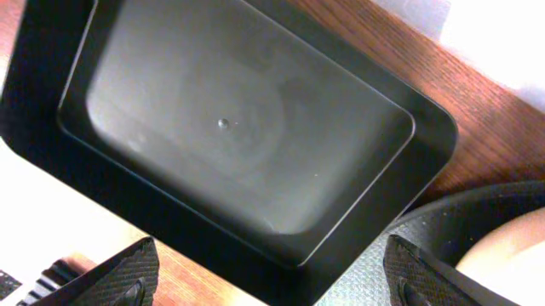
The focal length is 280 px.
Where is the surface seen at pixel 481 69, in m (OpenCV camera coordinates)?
(0.144, -0.059, 0.191)

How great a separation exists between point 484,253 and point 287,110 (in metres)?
0.187

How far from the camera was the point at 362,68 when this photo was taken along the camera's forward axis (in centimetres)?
19.0

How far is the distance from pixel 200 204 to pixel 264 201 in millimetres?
58

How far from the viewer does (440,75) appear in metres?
0.195

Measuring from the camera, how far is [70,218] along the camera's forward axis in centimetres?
26.9

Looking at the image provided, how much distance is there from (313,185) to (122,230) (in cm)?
19.0

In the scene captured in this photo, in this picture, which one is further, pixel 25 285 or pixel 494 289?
pixel 25 285

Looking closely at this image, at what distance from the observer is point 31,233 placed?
279 millimetres

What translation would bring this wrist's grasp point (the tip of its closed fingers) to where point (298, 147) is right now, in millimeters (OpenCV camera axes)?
(20, -39, 126)

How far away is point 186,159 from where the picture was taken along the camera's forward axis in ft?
0.771

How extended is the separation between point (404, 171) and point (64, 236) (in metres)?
0.324

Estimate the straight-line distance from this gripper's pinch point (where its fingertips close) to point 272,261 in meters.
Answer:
0.170

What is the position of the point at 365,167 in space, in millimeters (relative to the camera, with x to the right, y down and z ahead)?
(72, 10, 220)

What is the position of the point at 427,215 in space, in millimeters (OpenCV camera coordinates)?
(120, 48, 215)

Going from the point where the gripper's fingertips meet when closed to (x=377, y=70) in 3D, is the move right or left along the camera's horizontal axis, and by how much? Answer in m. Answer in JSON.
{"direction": "right", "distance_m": 0.067}

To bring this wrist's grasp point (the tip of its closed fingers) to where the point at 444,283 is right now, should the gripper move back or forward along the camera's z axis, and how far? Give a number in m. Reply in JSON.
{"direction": "back", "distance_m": 0.032}

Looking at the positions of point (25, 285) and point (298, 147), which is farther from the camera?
point (25, 285)

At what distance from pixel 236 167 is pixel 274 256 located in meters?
0.090

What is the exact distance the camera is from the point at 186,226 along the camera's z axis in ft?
0.772

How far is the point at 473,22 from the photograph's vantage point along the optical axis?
0.181m

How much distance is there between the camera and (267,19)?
0.198 metres

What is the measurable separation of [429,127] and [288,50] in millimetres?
115

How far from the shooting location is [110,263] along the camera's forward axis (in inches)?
2.87

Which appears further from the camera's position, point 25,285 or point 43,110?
point 25,285
